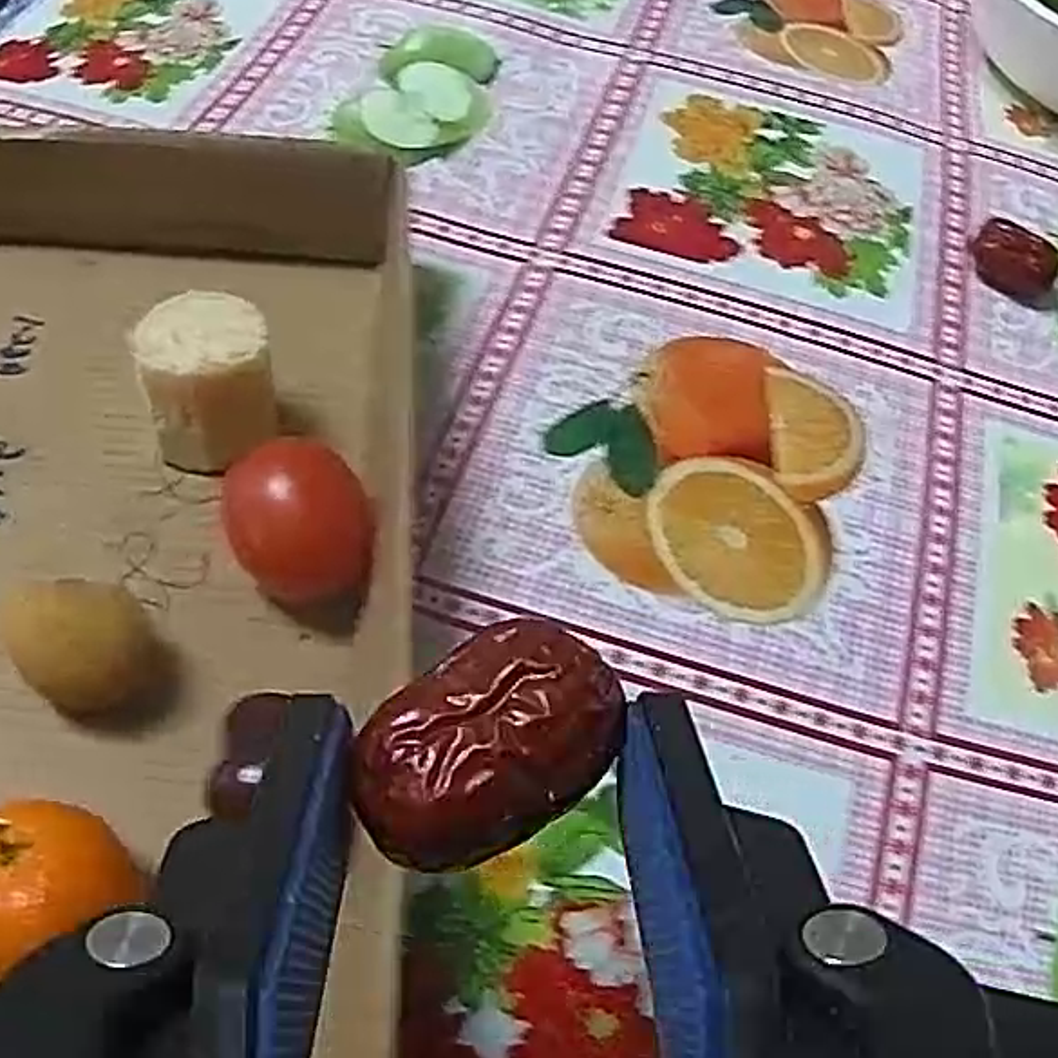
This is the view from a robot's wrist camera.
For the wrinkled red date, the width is 2.1 centimeters.
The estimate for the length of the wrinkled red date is 3.1 centimeters.
